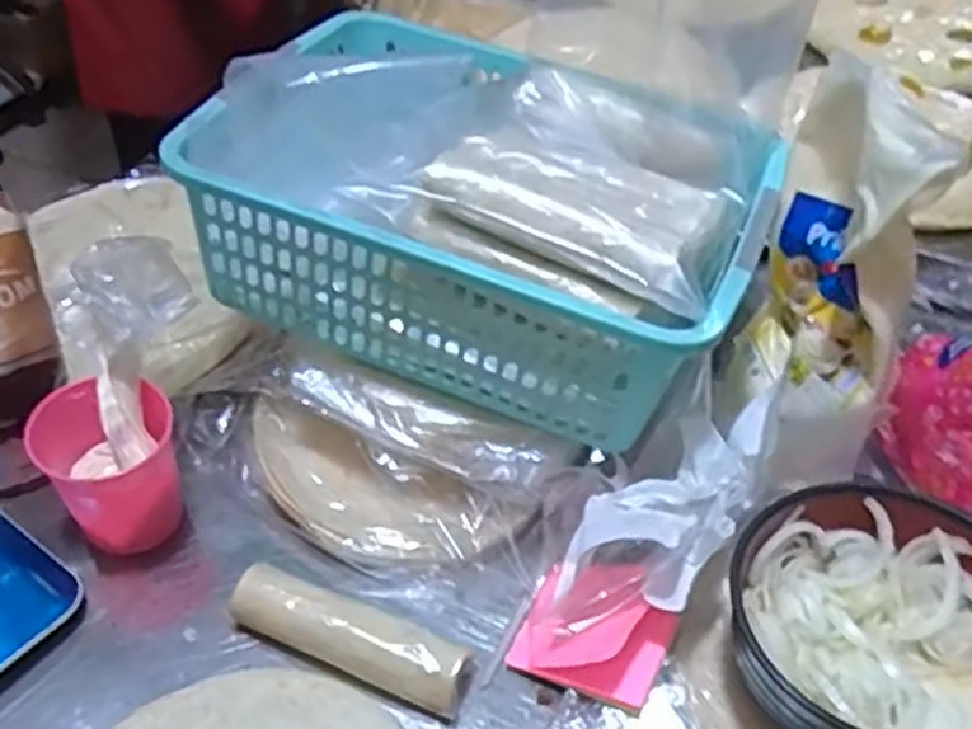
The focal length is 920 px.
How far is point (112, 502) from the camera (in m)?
0.502
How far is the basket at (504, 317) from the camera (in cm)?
54.8
